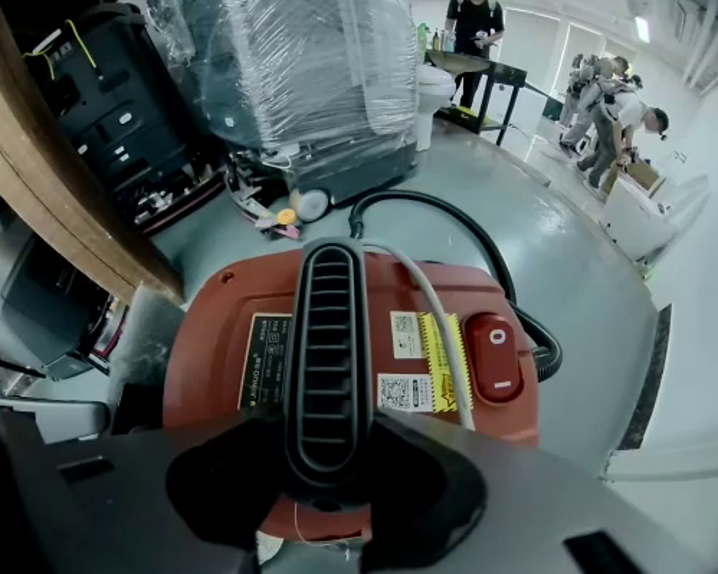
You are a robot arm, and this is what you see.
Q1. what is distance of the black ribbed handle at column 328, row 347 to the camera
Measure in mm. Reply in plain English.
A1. 97 mm from the camera.

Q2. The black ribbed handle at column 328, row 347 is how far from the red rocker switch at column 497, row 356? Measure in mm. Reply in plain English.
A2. Roughly 107 mm.

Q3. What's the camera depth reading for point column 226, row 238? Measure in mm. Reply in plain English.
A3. 751 mm from the camera.

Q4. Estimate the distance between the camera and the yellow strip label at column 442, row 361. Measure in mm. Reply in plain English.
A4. It's about 123 mm away.

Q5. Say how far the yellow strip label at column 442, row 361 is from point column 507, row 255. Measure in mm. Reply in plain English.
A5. Roughly 785 mm.

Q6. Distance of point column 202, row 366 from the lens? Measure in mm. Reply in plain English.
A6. I'd say 108 mm.

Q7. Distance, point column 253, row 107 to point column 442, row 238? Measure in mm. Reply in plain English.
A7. I get 703 mm.

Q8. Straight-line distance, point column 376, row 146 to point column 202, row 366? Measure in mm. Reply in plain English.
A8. Approximately 815 mm.

